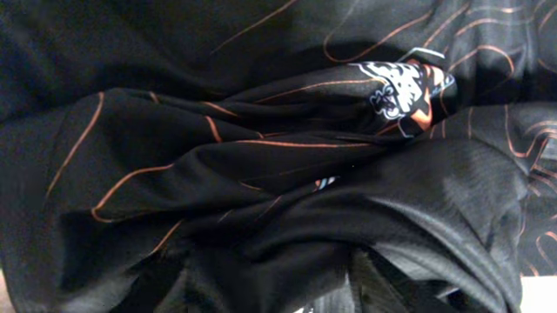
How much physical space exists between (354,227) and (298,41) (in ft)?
0.24

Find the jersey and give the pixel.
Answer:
(260, 156)

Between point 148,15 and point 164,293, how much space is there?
8.4 cm

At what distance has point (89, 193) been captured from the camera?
0.09 meters

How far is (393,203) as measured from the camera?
10.4 centimetres

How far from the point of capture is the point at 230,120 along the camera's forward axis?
106mm

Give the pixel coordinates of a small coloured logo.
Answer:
(400, 87)

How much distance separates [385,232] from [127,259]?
3.43 inches

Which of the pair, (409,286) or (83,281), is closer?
(409,286)

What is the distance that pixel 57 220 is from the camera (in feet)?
0.28

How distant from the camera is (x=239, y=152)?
0.333 feet

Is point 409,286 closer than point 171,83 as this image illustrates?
Yes

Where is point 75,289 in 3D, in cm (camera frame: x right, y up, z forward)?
(-6.4, -4.2, 8.8)

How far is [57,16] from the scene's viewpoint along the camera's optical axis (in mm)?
84

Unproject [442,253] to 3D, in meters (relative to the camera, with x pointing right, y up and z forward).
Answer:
(0.060, -0.036, 0.104)

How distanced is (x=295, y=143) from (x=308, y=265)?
4.3 centimetres

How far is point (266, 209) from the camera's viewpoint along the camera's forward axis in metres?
0.10

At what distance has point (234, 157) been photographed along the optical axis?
0.333 feet
